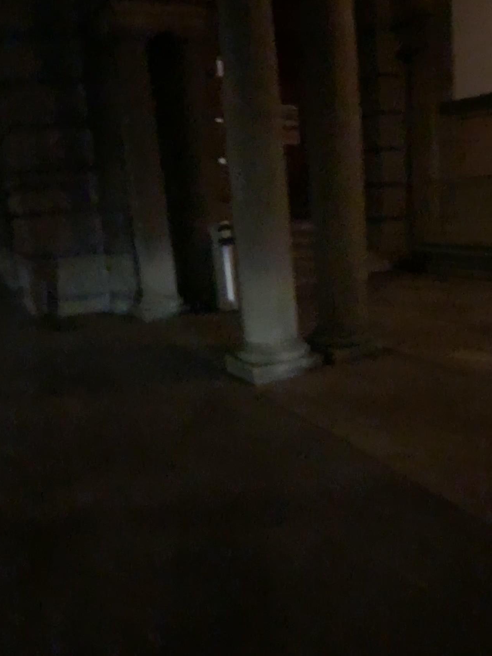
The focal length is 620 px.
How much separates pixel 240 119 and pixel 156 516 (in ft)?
9.09

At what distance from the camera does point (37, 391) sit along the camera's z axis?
472 cm

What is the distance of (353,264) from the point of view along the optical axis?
4.85 m

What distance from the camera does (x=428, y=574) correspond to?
2227mm

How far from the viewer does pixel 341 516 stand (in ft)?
8.72

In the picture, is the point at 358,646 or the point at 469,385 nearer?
the point at 358,646

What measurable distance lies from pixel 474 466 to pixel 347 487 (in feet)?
2.02

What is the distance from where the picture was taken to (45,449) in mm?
3676

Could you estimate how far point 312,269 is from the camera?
4973mm

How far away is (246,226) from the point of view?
178 inches

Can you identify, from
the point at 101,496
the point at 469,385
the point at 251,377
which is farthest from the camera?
the point at 251,377

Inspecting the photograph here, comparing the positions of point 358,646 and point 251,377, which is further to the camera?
point 251,377

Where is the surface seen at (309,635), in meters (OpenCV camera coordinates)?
(0.21, 0.99, 2.02)

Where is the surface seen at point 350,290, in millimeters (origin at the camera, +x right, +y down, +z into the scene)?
(824, -298, 4887)

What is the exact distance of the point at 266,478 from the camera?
306 centimetres

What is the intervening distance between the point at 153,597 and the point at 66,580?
394 millimetres

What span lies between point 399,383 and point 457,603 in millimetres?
2195

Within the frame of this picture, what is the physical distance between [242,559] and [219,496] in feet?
1.69

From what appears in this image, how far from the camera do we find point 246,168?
14.4ft

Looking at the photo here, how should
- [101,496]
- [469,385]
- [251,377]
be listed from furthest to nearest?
[251,377] → [469,385] → [101,496]

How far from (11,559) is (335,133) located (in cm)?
354

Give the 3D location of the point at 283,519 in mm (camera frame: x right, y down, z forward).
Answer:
(162, 820, 2687)
